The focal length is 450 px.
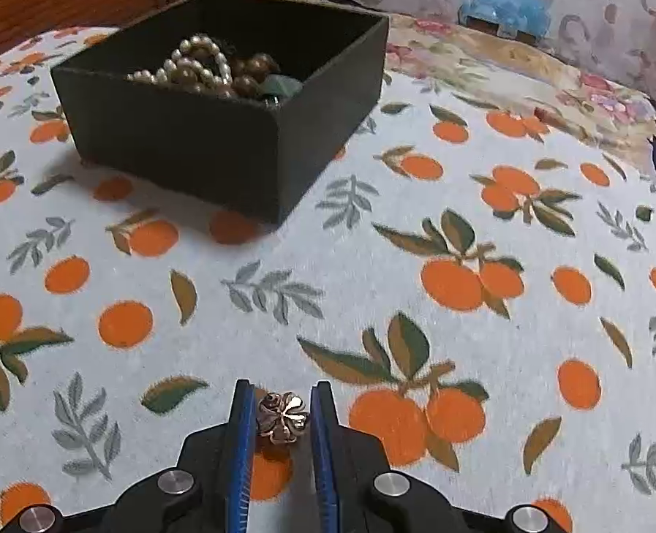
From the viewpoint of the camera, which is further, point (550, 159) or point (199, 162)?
point (550, 159)

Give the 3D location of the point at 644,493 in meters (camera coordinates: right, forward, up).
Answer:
(0.118, 0.118, -0.079)

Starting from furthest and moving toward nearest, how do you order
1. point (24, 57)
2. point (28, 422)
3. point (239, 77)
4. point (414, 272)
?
1. point (24, 57)
2. point (239, 77)
3. point (414, 272)
4. point (28, 422)

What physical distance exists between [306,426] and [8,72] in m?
0.403

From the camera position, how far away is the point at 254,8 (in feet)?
0.794

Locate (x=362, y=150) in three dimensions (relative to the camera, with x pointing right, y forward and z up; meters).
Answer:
(0.018, 0.228, 0.060)

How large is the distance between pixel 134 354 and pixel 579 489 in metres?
0.160

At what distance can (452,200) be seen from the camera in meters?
0.207

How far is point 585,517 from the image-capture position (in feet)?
0.373

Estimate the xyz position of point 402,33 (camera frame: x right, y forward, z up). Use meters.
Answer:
(0.221, 1.134, 0.650)

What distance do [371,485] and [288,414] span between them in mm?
53

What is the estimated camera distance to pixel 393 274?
17.4cm

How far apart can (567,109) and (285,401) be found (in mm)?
1101

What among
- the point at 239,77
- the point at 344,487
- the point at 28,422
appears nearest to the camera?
the point at 344,487

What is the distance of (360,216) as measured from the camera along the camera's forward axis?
19.4 cm

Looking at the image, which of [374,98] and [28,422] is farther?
[374,98]

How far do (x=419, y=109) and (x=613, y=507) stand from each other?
232 mm

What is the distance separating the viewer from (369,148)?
0.751 ft

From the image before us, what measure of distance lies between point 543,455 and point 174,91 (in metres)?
0.184

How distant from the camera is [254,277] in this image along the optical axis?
0.554 ft

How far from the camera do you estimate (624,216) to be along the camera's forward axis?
215mm

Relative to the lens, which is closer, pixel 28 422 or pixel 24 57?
pixel 28 422

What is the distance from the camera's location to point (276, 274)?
0.559 feet
